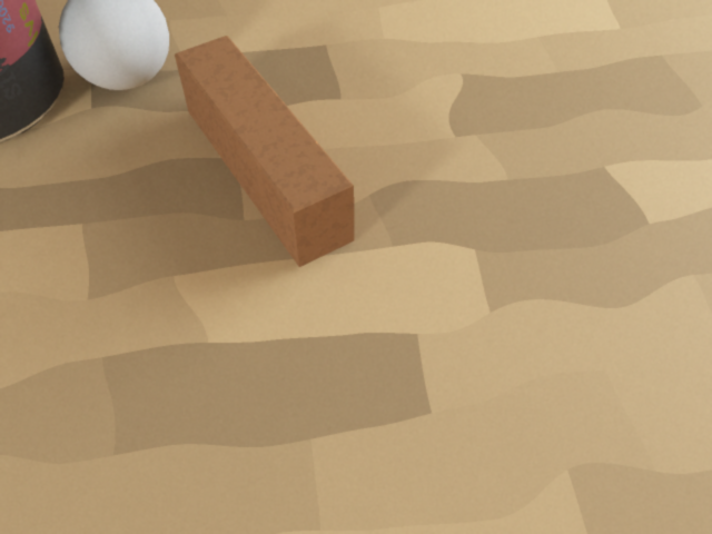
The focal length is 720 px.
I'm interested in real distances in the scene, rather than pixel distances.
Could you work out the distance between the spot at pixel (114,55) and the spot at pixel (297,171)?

93 millimetres

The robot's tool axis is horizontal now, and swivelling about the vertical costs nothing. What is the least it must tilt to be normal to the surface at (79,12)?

55°

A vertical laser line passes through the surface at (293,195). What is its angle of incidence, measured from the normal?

1°

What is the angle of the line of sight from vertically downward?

37°

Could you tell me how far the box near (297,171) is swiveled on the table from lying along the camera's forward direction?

31°

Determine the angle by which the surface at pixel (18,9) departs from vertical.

0°

